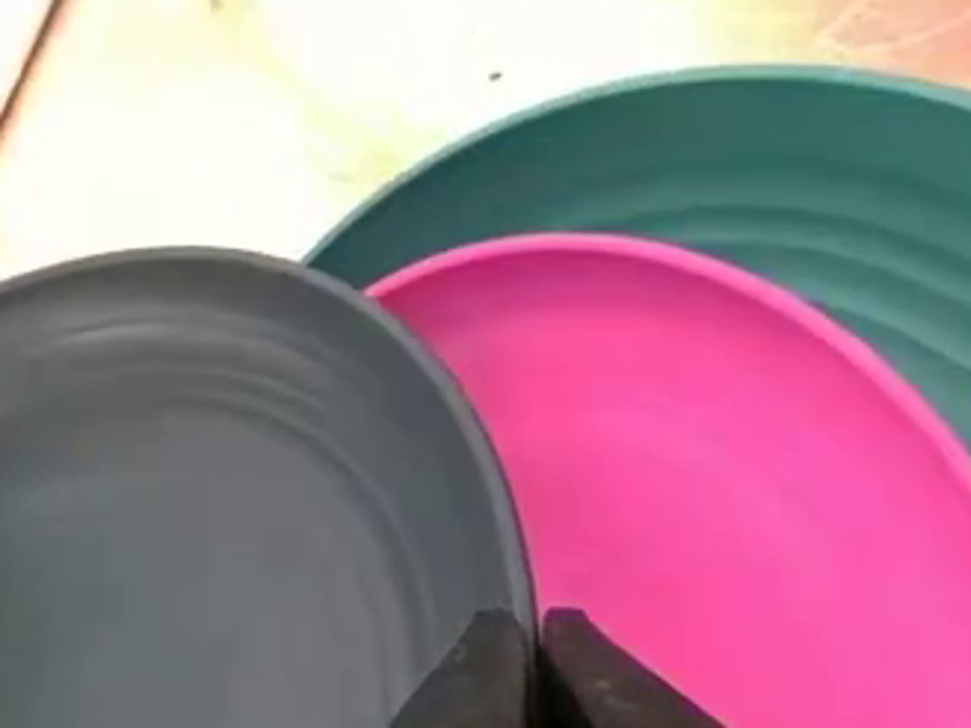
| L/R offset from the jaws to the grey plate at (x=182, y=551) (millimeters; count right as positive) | -55 |
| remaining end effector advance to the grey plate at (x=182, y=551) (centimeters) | 5.2 |
